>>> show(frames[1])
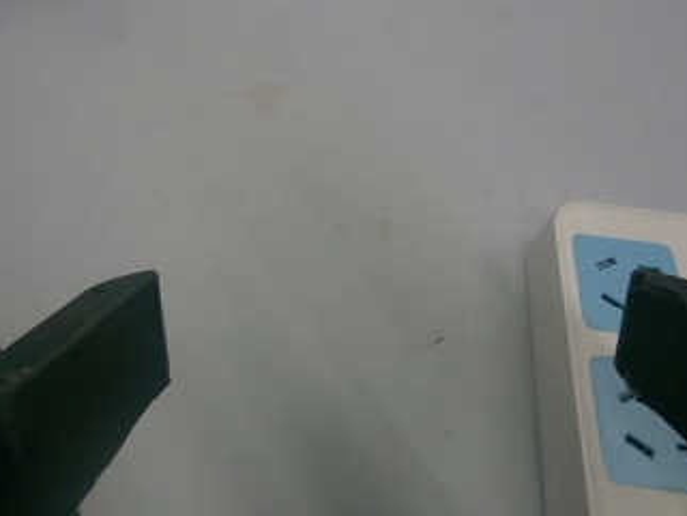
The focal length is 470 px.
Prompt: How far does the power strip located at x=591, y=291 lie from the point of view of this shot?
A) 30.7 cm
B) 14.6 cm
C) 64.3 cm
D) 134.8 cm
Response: B) 14.6 cm

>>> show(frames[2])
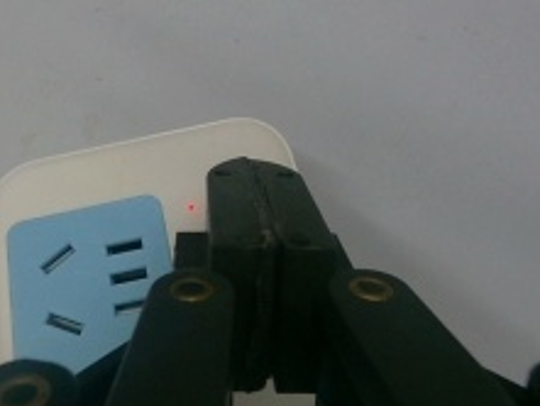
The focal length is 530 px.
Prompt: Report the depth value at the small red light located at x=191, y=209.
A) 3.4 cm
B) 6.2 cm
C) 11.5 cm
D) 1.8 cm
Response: C) 11.5 cm

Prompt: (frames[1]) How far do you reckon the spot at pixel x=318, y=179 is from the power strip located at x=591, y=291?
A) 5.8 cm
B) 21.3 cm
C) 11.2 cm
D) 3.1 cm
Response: C) 11.2 cm

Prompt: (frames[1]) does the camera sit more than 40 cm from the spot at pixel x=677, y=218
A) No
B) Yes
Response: A) No

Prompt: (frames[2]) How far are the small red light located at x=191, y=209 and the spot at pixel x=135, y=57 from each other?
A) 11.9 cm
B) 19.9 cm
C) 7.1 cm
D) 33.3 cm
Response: C) 7.1 cm

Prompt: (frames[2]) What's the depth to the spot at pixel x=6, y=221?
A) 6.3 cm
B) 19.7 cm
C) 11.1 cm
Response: C) 11.1 cm

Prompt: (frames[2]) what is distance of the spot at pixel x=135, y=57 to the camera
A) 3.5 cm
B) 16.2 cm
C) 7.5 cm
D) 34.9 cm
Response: B) 16.2 cm

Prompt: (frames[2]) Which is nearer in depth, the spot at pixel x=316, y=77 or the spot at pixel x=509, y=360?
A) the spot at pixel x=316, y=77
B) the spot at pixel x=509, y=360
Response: B) the spot at pixel x=509, y=360

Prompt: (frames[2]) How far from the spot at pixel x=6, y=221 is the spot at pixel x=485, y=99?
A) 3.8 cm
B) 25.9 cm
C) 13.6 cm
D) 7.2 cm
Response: C) 13.6 cm

